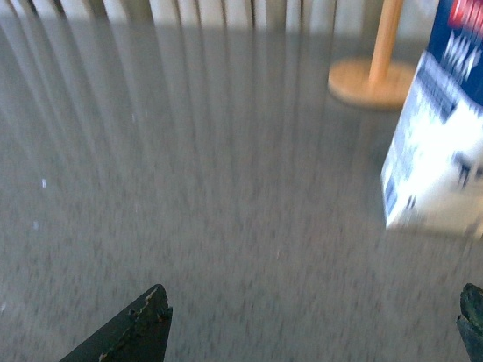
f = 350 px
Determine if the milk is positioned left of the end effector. No.
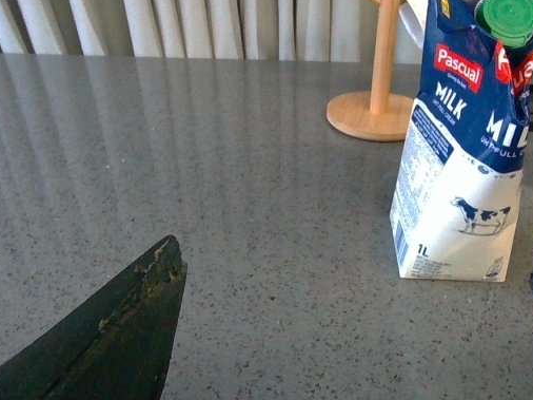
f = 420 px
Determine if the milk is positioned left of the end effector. No.
